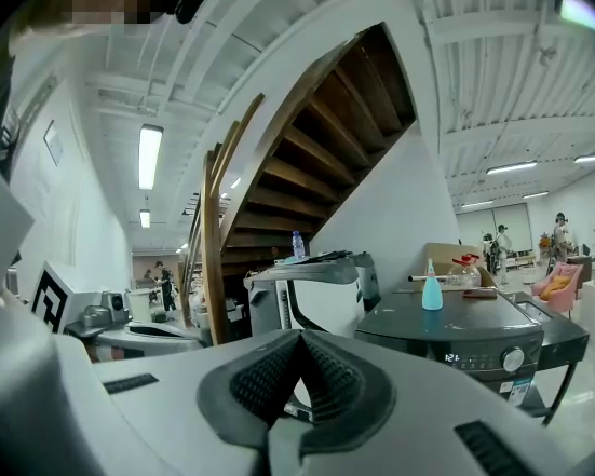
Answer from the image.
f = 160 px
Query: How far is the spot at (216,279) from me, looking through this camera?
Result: I'd say 148.2 cm.
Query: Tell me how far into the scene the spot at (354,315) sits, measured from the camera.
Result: Maybe 78.8 cm.
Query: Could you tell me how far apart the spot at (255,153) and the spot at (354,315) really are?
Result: My estimate is 129.7 cm.
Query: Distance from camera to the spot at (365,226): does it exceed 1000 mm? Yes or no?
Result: yes
